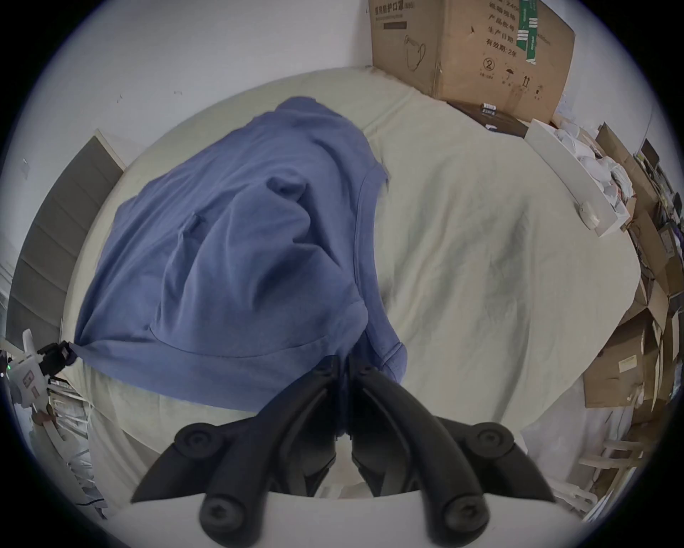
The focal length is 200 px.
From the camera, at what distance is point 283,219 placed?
15.8 cm

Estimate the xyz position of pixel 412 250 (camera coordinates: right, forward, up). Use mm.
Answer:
(62, 170, 21)

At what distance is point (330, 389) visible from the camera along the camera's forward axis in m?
0.08

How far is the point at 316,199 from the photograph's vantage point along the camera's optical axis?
17.9 cm

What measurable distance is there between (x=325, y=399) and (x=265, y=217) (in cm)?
13.8

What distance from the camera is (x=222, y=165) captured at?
0.25 meters

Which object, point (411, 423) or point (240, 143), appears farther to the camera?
point (240, 143)

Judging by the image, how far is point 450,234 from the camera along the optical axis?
173 mm

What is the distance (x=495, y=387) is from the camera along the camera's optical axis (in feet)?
0.37

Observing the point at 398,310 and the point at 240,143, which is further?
the point at 240,143

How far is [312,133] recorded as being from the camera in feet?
0.78

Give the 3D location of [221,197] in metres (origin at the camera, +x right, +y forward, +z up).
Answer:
(-0.143, 0.203, 0.091)

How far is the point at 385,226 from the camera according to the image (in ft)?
0.60

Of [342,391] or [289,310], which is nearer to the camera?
[342,391]

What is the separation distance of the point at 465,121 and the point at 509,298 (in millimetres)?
370

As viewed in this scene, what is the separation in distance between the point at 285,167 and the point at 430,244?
0.591ft

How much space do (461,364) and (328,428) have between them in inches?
4.31

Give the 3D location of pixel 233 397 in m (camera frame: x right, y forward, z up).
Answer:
(-0.088, 0.129, -0.100)

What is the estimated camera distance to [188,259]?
0.560 feet

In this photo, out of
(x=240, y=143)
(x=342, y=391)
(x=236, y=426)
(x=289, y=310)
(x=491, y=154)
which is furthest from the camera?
(x=240, y=143)

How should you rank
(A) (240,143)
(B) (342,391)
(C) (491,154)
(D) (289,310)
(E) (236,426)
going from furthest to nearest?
(A) (240,143) > (C) (491,154) > (D) (289,310) > (B) (342,391) > (E) (236,426)

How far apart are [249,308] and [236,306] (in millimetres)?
11

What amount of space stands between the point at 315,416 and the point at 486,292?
0.533 ft
